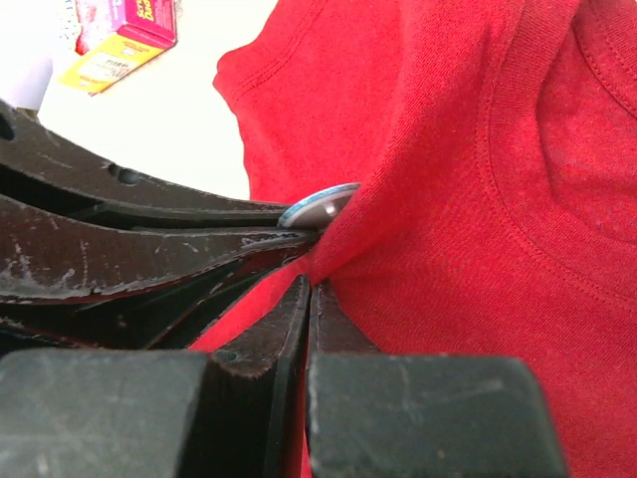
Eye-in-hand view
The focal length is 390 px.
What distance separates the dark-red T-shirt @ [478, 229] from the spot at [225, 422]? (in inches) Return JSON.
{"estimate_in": 5.9}
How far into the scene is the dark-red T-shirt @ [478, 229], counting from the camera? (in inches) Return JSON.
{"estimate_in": 6.6}
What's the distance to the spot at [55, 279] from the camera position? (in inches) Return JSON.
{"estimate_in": 3.1}
